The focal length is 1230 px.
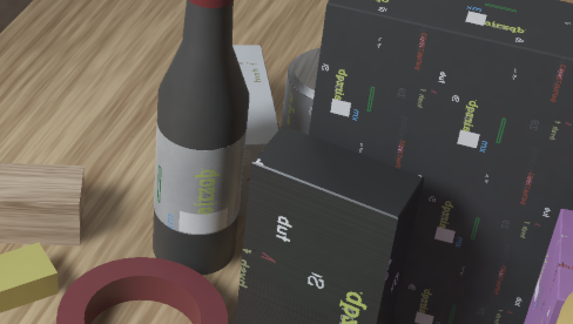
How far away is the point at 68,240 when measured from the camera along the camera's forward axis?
2.862ft

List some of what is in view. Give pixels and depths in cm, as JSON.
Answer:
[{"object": "block", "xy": [39, 204], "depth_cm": 84.9}, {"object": "bottle", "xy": [201, 129], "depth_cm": 78.1}]

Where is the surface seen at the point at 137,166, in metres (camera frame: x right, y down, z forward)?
(-0.115, 0.003, 0.950)

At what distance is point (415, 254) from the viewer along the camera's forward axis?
2.467 ft

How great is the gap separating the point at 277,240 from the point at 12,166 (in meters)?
0.257

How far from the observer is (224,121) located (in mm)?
782

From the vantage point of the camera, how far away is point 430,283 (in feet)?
2.504

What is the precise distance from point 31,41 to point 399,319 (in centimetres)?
45.3

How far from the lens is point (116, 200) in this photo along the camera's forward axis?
918mm

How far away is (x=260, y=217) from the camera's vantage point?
705 millimetres

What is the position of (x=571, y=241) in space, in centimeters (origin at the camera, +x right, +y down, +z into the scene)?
(14.8, 4.1, 64.8)

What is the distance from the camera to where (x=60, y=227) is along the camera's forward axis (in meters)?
0.864

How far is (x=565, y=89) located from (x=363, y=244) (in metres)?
0.137

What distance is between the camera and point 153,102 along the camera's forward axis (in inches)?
39.91
